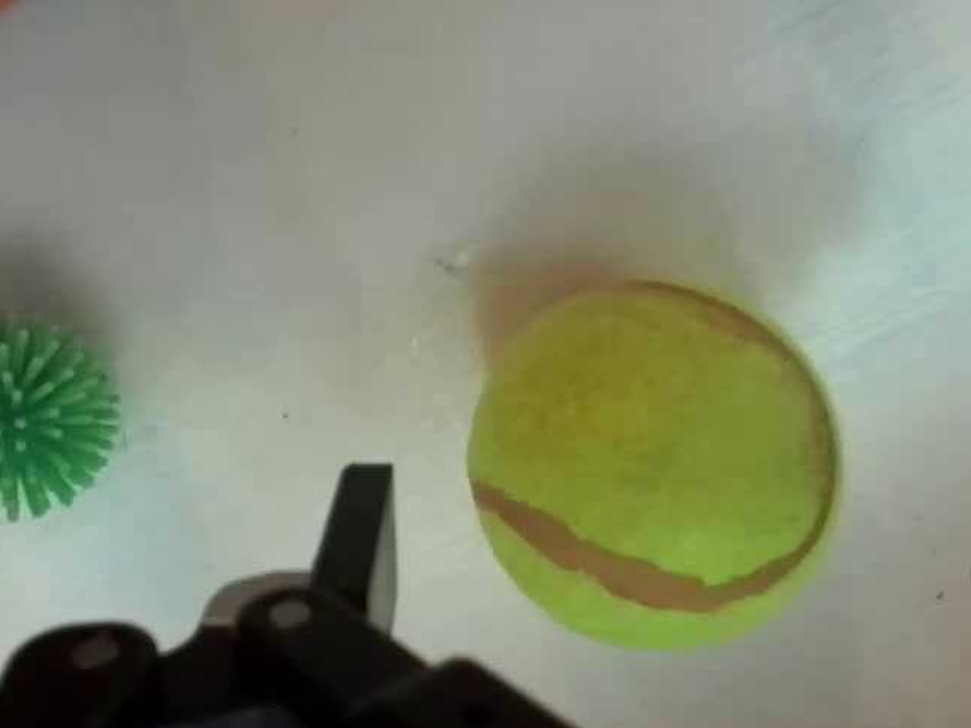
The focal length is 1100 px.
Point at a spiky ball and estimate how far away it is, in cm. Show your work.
Position in the image: (5, 420)
Endpoints: (5, 316), (5, 520)
Apparent size = 520 - 316 = 204 px
True size ≈ 3.7 cm
Depth = focal length * true size / apparent size = 1100 * 3.7 / 204 = 20.0 cm
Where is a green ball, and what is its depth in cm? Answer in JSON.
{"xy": [654, 468], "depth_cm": 15.7}
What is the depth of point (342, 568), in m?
0.126
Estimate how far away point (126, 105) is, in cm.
19.5
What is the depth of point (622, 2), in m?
0.186
